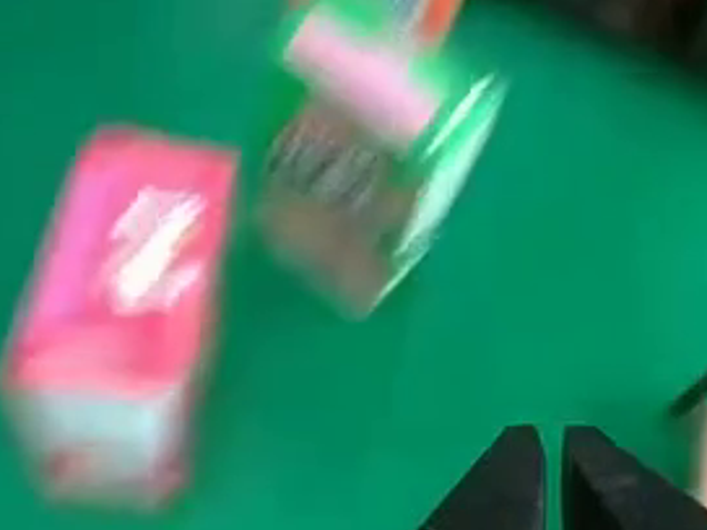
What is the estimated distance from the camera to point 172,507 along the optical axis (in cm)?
32.7

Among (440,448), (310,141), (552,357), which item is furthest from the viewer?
(552,357)

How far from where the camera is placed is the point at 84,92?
1.371 ft

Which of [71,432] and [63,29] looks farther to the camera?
[63,29]

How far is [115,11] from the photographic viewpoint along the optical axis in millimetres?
445

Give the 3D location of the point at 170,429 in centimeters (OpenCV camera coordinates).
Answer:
(-5.3, 4.9, 25.7)

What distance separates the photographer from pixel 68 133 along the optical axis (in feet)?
1.328

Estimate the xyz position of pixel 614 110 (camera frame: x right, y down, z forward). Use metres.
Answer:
(0.150, -0.089, 0.478)

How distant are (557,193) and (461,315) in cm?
9.6

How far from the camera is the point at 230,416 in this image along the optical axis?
34.9 centimetres

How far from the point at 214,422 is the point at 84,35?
8.05 inches

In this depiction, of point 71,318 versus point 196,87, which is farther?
point 196,87

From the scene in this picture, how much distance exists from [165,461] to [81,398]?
58mm

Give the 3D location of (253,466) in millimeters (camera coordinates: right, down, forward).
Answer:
(-38, 80, 340)

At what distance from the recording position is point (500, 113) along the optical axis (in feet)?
1.509

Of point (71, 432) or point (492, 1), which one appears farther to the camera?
point (492, 1)

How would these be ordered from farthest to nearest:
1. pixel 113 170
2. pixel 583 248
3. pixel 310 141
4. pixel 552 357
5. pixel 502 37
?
1. pixel 502 37
2. pixel 583 248
3. pixel 552 357
4. pixel 310 141
5. pixel 113 170

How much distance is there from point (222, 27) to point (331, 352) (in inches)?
7.30

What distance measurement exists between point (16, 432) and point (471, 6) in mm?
330

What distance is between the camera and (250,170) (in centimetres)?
41.1

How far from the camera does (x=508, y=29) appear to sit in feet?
1.624

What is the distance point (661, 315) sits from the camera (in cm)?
41.0

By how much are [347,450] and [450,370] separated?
60mm
